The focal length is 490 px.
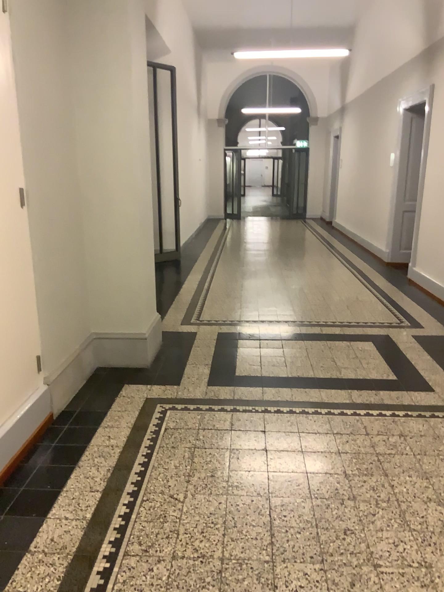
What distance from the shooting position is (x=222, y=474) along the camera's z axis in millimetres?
2510

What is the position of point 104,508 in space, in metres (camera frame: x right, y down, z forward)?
(-0.54, 1.01, 2.25)

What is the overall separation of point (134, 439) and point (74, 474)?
420 millimetres

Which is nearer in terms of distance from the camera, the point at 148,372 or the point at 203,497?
the point at 203,497

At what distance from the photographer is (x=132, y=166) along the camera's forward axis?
3537mm

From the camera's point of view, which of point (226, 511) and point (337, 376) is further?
point (337, 376)

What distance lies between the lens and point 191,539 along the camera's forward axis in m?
2.07

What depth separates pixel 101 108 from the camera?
347 centimetres

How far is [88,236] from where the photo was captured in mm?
3689

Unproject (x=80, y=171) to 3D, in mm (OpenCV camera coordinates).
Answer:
(-1021, -862, 3568)

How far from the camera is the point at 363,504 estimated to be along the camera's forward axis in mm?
2285

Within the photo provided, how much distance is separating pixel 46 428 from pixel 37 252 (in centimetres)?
105

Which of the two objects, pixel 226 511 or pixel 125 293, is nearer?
pixel 226 511

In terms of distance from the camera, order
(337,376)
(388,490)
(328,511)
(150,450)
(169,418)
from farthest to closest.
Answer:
(337,376)
(169,418)
(150,450)
(388,490)
(328,511)

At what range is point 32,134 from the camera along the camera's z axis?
2730mm

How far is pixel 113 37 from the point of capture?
3350 mm

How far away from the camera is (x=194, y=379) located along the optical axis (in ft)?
12.0

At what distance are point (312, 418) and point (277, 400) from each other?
0.31 meters

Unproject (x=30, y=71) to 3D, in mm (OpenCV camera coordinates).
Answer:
(-1050, -1197, 2693)

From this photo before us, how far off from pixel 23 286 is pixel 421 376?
2.85 m

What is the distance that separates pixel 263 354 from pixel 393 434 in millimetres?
1443

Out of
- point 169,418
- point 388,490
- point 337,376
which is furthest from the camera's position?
point 337,376

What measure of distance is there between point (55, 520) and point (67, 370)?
49.9 inches
